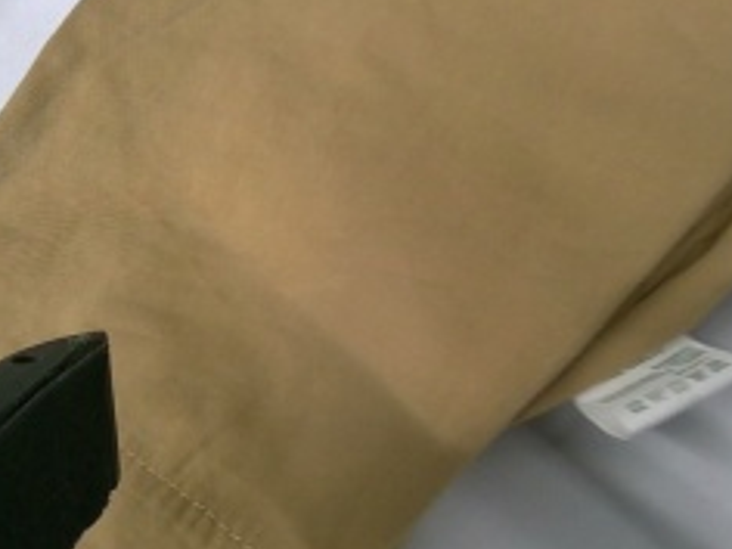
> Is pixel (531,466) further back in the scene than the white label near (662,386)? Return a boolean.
true
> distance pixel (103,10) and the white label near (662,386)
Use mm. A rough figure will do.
169 millimetres
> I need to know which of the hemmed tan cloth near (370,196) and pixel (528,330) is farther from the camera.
the hemmed tan cloth near (370,196)
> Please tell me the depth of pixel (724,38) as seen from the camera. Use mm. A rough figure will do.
131 millimetres
